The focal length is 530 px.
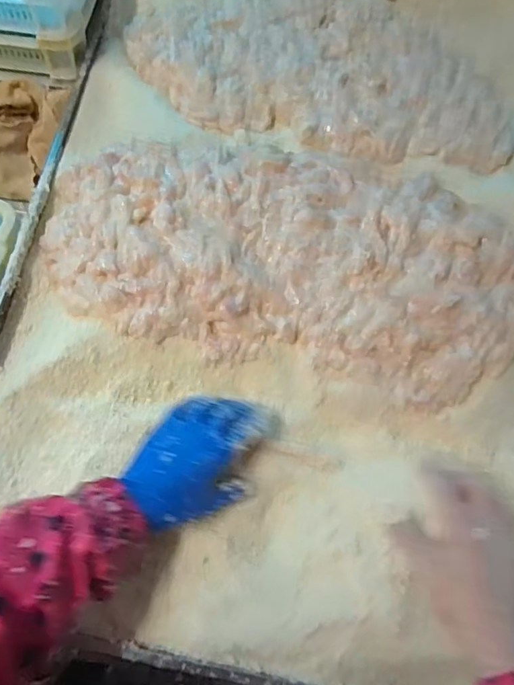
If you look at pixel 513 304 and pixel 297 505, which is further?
pixel 513 304

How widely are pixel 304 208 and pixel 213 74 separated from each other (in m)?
0.237

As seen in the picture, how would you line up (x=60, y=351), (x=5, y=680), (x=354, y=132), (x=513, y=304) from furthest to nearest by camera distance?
(x=354, y=132), (x=513, y=304), (x=60, y=351), (x=5, y=680)

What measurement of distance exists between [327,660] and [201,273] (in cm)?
34.8

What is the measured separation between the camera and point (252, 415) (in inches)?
20.03

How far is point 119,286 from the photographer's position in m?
0.526

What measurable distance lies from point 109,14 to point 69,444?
0.587m

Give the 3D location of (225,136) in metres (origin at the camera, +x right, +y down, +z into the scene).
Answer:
(-0.042, -0.252, 0.643)

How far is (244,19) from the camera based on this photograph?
0.693m

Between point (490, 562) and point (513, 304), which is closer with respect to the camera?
point (490, 562)

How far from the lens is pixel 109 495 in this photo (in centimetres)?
42.1

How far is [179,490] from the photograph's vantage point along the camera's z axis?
451 mm

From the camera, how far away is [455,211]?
2.038ft

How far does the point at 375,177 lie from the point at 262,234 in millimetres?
151

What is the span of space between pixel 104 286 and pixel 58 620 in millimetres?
300

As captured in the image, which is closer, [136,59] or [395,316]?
[395,316]

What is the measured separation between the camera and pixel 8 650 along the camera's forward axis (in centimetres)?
31.7

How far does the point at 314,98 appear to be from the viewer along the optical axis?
2.135 feet

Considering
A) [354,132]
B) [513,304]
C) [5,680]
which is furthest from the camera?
[354,132]

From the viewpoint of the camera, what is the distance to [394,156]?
0.638m

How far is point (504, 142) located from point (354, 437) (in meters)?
0.412

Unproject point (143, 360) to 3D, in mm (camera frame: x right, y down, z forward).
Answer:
(-118, 18, 530)

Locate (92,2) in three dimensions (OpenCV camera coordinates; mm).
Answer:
(-215, -442, 650)
